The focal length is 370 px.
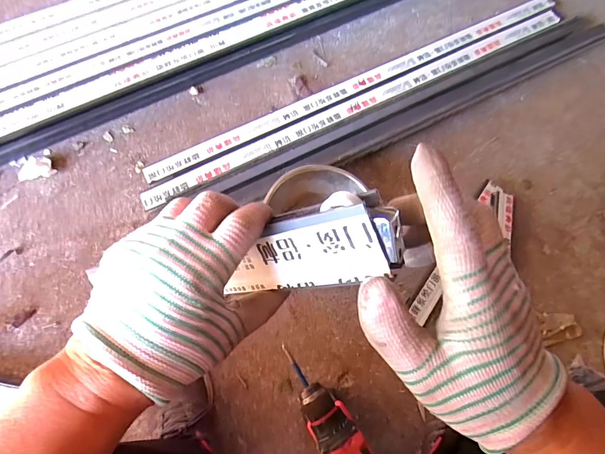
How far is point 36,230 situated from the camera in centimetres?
78.4

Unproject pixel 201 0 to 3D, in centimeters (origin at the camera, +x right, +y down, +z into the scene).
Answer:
(-24.9, -55.9, 91.9)

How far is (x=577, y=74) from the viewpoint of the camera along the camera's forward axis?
927 mm

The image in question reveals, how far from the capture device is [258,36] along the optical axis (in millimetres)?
896

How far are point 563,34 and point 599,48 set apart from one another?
100 mm

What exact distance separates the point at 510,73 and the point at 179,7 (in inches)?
32.96

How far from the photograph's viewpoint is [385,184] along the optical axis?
2.780 ft

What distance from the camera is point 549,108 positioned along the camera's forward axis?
909mm

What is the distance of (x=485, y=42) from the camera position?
0.93 meters

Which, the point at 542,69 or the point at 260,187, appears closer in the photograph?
the point at 260,187

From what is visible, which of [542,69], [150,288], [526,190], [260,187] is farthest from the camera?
[542,69]

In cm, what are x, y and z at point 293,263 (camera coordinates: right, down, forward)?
(-0.6, 2.5, 25.3)

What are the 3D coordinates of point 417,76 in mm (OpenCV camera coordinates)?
(282, -371, 905)

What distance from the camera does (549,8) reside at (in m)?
0.97

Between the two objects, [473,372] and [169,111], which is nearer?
[473,372]

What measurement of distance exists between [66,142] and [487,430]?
96.9cm

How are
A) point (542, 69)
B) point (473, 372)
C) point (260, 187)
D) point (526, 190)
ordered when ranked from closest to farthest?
point (473, 372) < point (260, 187) < point (526, 190) < point (542, 69)

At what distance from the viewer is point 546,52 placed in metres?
0.94

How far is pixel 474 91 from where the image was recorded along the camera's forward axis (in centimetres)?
89.4

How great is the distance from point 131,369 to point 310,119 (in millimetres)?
743

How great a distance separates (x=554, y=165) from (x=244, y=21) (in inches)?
32.16

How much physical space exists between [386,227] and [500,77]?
0.91 m

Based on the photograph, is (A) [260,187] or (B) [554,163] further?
(B) [554,163]
